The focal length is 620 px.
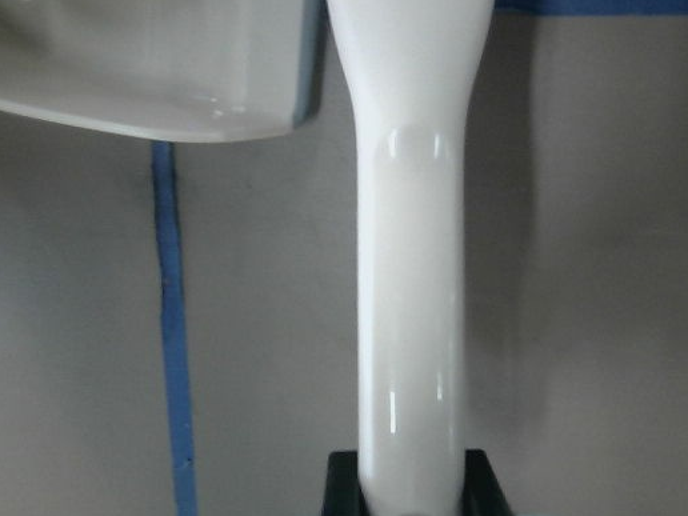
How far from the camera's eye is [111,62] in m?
0.208

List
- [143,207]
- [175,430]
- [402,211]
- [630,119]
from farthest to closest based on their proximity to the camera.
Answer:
1. [175,430]
2. [143,207]
3. [630,119]
4. [402,211]

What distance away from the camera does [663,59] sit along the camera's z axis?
0.163 meters

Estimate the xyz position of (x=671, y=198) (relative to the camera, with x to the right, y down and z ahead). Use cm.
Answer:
(9.4, -1.7, 17.4)

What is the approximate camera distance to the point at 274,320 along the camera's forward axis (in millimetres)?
221

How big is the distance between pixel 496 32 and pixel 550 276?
75 mm

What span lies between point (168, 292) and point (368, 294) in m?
0.114

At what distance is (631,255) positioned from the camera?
18.1cm

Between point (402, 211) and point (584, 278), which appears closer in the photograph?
point (402, 211)

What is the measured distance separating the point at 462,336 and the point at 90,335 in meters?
0.165

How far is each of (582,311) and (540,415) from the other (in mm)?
39

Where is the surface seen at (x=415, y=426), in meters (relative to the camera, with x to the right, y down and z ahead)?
(0.016, 0.037, 0.134)

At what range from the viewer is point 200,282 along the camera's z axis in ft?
0.737

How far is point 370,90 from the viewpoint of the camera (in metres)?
0.141

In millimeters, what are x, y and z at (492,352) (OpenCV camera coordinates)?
(49, 31, 202)

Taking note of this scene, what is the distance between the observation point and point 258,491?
0.802 ft

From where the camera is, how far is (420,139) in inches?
5.38

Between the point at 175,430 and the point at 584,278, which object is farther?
the point at 175,430

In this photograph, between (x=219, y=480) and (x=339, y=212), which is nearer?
(x=339, y=212)

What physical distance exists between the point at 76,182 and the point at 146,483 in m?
0.127

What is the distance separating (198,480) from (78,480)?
2.33 inches

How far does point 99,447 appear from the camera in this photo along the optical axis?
10.26 inches

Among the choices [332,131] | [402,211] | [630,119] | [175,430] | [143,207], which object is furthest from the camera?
[175,430]
